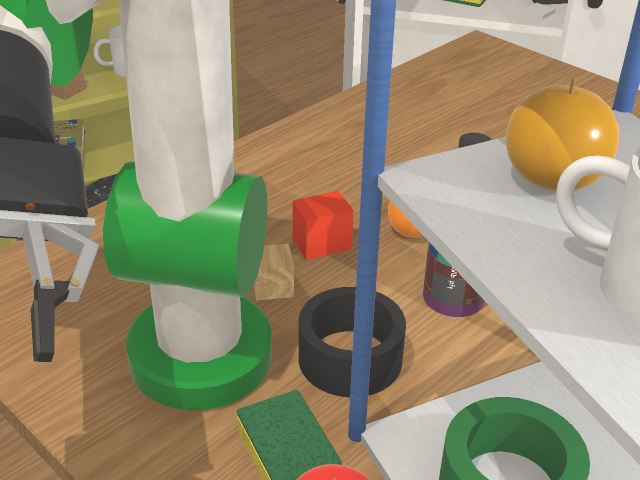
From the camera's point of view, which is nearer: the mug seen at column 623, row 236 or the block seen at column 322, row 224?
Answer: The mug.
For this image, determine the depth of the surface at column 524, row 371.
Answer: Around 80.4 centimetres.
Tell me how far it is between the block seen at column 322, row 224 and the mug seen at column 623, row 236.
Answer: Around 49.3 centimetres.
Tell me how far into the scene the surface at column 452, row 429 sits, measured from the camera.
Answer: Around 68.5 centimetres.
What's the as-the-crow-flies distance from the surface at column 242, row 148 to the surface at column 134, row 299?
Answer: Around 31.4 centimetres.
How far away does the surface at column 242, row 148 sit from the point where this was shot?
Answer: Around 113.3 centimetres.
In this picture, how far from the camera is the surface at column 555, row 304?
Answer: Around 48.2 centimetres.
